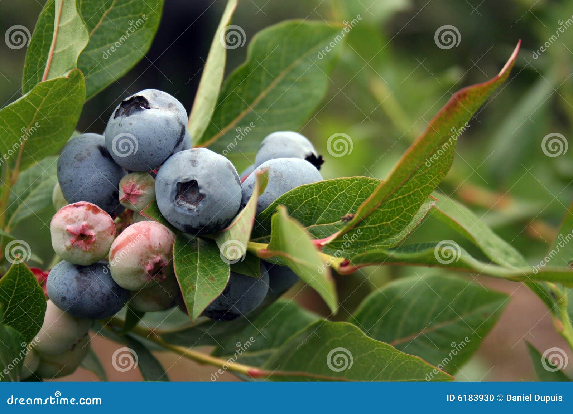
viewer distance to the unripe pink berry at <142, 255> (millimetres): 133
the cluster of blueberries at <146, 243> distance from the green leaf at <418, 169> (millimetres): 50
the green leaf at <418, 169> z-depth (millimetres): 129
